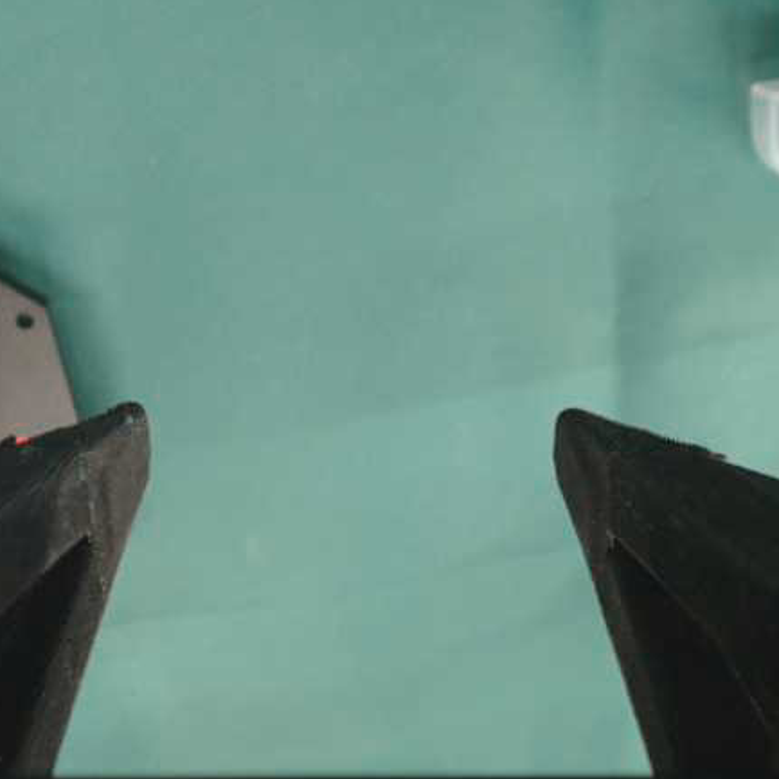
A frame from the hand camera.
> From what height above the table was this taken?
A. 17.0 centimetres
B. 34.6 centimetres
B.
